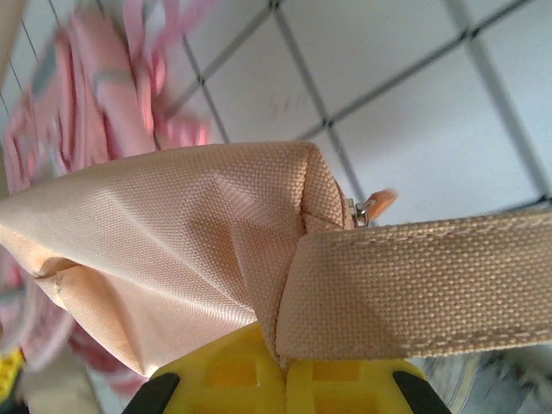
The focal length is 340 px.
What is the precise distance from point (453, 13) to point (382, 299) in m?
0.199

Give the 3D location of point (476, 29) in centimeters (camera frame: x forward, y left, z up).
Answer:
(18.6, -11.1, 10.0)

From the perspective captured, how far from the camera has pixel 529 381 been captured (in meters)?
0.183

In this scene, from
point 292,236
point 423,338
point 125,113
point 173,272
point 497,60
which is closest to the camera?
point 423,338

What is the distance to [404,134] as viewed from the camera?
0.220m

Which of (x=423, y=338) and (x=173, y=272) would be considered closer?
(x=423, y=338)

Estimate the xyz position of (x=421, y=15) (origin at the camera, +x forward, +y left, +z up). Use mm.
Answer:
(200, -86, 116)

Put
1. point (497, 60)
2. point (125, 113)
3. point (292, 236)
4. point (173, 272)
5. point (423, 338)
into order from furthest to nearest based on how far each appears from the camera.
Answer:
point (125, 113) → point (497, 60) → point (173, 272) → point (292, 236) → point (423, 338)

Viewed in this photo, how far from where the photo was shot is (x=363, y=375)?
0.062 meters

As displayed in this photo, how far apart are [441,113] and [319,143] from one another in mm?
87

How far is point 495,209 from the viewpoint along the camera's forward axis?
0.648ft

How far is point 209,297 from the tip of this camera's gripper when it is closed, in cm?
3.6

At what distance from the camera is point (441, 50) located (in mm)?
198

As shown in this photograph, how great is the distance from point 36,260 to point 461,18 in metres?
0.252

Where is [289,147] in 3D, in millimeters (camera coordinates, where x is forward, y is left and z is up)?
(83, -3, 15)

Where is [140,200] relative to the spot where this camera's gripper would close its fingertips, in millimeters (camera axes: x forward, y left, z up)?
(11, 44, 38)

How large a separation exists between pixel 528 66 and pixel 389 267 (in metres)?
0.181

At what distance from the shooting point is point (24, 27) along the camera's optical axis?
1.737 ft

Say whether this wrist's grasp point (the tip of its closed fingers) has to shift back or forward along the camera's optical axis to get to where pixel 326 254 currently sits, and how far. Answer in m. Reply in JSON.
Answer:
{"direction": "back", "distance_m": 0.028}

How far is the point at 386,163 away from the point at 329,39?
0.096m

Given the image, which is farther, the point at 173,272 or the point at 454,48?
the point at 454,48

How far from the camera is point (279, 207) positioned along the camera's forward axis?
83 mm

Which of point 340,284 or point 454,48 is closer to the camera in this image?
point 340,284

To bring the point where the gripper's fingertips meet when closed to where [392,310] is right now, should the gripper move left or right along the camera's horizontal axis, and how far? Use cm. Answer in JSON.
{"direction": "right", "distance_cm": 1.9}

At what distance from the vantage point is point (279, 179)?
82 mm

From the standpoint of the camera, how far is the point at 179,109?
34.7cm
